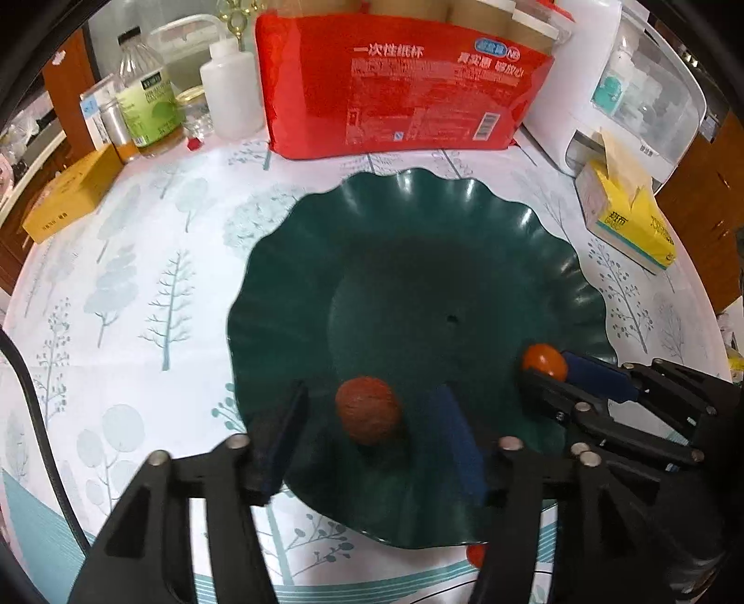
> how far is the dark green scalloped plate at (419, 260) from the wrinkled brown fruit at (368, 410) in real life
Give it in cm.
10.7 cm
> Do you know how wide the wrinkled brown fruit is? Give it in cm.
2.7 cm
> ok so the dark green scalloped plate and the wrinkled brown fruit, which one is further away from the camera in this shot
the dark green scalloped plate
